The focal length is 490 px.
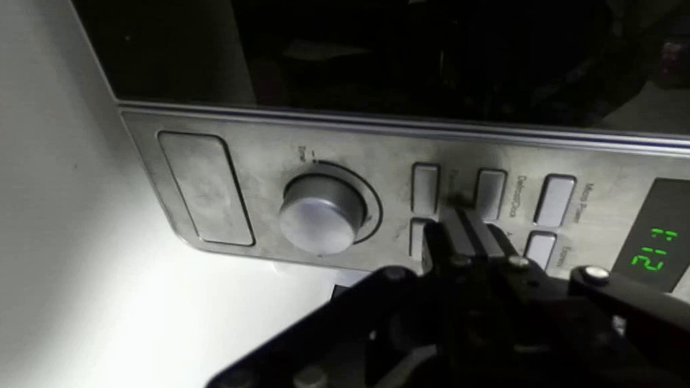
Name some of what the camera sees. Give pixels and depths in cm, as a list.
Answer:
- display (676, 234): 15.3 cm
- round knob (322, 213): 17.0 cm

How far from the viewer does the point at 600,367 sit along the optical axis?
8.1 centimetres

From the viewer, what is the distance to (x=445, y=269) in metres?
0.120

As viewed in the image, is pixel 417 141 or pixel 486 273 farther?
pixel 417 141

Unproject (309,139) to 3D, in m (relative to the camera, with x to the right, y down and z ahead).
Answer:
(-0.011, -0.018, 0.163)

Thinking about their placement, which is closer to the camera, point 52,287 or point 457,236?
point 457,236

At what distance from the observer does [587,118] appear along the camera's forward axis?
0.135 meters

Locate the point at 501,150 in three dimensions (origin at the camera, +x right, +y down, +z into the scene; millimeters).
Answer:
(48, -13, 148)

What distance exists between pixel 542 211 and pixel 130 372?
0.609 ft

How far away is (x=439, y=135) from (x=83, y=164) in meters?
0.125

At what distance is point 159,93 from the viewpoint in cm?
16.4

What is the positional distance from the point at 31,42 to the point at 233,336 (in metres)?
0.220

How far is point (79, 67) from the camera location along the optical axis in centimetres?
17.3

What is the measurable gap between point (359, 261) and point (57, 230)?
0.349 feet

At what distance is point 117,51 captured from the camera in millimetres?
157

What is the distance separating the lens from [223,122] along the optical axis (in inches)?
6.55

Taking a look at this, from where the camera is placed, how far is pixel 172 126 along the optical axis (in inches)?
6.81

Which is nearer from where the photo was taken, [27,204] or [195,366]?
[27,204]
